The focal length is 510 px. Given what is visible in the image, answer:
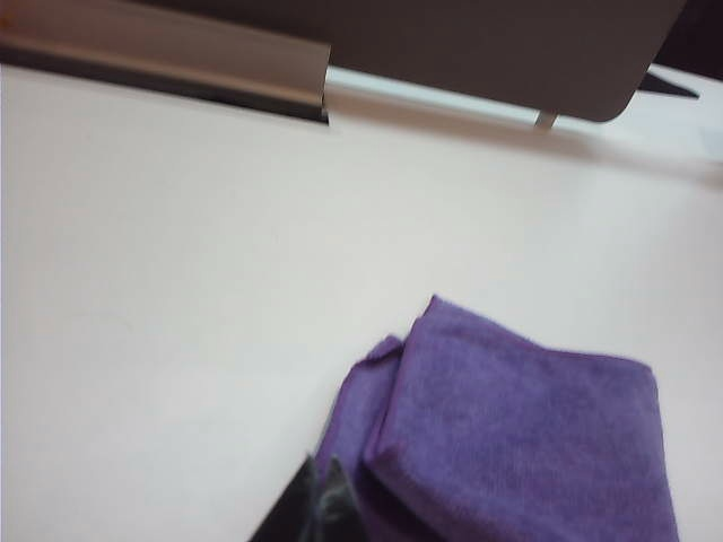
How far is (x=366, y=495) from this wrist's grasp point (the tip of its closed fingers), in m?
0.113

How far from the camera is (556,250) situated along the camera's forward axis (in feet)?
1.433

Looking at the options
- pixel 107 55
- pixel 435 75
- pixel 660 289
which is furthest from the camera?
pixel 435 75

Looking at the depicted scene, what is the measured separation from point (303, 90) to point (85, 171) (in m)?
0.299

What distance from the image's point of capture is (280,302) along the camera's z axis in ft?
0.987

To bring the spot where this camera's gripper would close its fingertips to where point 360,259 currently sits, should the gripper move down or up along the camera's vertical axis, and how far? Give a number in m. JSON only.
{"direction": "up", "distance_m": 0.047}

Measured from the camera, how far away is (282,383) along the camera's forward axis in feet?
0.834

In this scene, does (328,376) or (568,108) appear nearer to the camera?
(328,376)

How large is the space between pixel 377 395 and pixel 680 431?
186 millimetres

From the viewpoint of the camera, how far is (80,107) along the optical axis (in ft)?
1.410

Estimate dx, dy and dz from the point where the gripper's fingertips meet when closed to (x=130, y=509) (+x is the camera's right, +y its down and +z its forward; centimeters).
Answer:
(-8.0, 5.0, 9.6)

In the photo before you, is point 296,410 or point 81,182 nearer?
point 296,410

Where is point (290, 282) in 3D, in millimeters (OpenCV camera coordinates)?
(-50, 6, 317)

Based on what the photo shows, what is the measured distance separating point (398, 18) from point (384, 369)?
1.544ft

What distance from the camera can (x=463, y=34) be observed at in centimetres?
60.7

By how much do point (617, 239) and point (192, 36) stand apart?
0.482 metres

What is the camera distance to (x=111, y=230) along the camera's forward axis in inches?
12.36

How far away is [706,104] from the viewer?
1142mm

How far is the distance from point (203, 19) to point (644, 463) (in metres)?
0.558

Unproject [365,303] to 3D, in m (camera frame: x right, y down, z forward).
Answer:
(-0.004, 0.019, 0.319)

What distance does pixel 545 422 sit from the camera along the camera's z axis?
0.255 m

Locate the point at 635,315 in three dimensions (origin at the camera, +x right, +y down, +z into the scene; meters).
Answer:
(0.198, 0.032, 0.386)

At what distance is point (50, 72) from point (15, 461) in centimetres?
41.0

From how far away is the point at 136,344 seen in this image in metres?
0.251

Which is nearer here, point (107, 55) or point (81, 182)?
point (81, 182)

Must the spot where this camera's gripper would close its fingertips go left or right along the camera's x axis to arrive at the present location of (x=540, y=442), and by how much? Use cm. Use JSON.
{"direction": "right", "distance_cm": 8.9}

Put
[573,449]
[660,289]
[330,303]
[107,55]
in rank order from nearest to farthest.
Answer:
[573,449] → [330,303] → [660,289] → [107,55]
